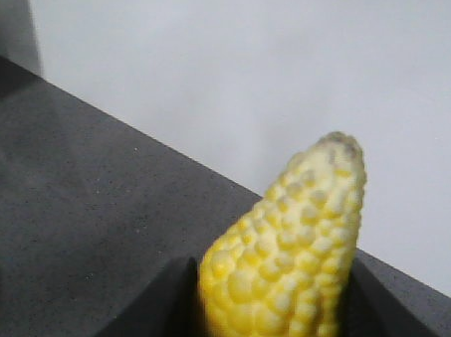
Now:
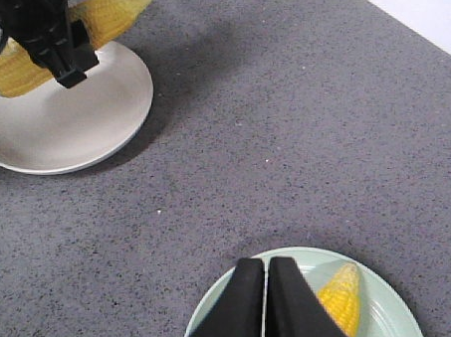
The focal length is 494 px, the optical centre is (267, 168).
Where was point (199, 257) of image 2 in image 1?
out of view
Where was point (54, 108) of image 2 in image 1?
out of view
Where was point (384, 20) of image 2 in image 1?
[208, 177]
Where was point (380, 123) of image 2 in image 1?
hidden
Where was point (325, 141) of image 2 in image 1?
hidden
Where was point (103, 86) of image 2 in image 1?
out of view
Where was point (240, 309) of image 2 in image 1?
on the gripper
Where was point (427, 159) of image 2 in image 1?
hidden
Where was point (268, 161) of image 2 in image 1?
hidden
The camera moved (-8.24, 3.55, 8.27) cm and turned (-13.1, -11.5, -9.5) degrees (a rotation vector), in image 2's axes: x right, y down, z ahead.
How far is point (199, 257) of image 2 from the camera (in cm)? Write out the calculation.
Match in image 1: out of view, so can't triangulate
Depth ≈ 46.7 cm
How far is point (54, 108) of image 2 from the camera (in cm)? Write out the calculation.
Match in image 1: out of view, so can't triangulate
Depth ≈ 55.5 cm
